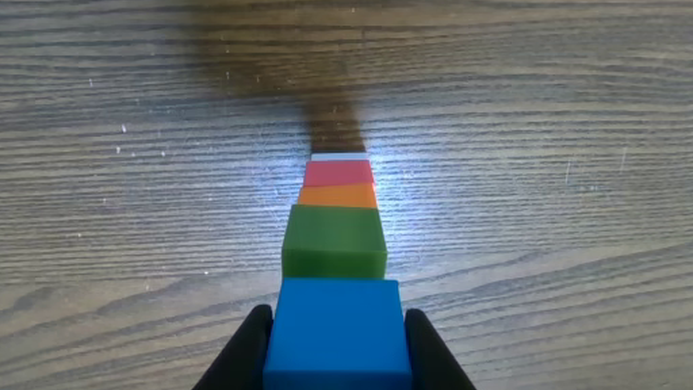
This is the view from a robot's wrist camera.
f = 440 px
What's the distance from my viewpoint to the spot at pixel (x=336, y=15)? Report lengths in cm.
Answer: Roughly 18.4 centimetres.
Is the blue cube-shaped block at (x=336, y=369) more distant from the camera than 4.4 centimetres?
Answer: Yes
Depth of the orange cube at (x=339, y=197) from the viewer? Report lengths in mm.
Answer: About 143 millimetres.
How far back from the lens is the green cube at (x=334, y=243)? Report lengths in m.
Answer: Around 0.114 metres.
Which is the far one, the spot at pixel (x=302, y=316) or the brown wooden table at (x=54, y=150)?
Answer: It's the brown wooden table at (x=54, y=150).
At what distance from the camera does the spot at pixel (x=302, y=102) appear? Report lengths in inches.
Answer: I'd estimate 7.7 inches.
